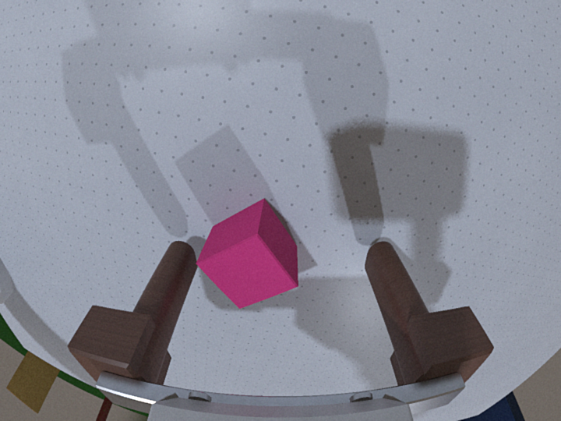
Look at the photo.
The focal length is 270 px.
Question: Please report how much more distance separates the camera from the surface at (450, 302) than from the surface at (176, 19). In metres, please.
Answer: 0.063 m.

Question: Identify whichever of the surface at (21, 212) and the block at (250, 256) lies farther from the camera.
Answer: The surface at (21, 212).

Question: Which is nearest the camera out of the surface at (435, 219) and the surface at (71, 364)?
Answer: The surface at (435, 219).

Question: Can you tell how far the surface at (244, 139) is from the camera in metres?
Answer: 0.097 m.

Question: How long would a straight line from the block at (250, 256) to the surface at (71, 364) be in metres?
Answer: 0.331 m.

